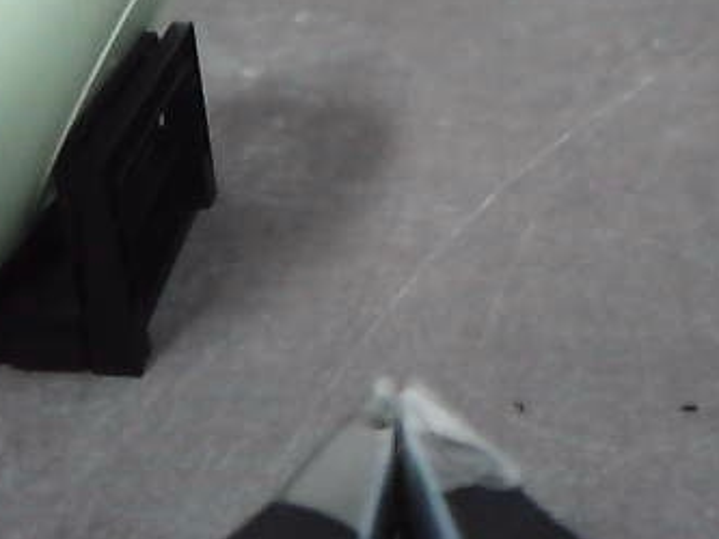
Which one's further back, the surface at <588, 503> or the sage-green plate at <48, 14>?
The surface at <588, 503>
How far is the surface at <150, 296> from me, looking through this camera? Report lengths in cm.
Around 34.9 cm
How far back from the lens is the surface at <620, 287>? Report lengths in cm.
Around 35.6 cm
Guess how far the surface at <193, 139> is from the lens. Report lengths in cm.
Around 39.5 cm
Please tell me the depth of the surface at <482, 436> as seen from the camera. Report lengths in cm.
Around 29.7 cm
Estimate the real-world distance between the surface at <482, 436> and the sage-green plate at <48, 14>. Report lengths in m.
Around 0.171 m
